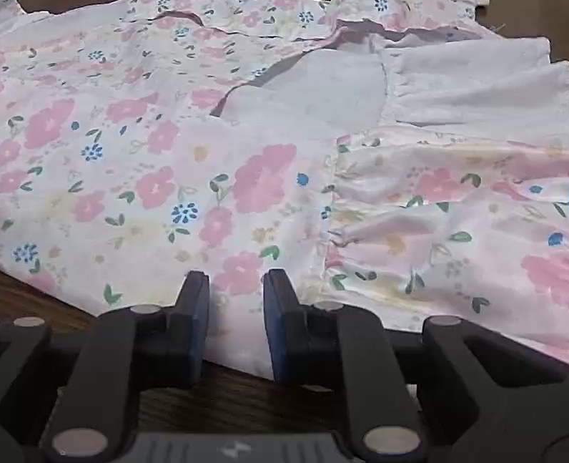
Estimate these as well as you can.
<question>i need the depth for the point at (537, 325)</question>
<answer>0.141 meters</answer>
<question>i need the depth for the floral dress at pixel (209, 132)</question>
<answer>0.231 meters</answer>
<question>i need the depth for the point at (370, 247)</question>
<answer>0.173 meters</answer>
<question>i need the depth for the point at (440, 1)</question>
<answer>0.339 meters</answer>
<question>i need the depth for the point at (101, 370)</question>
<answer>0.074 meters</answer>
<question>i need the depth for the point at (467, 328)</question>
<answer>0.093 meters</answer>
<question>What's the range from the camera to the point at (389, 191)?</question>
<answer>0.183 meters</answer>
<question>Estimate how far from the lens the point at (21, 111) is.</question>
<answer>0.240 meters</answer>
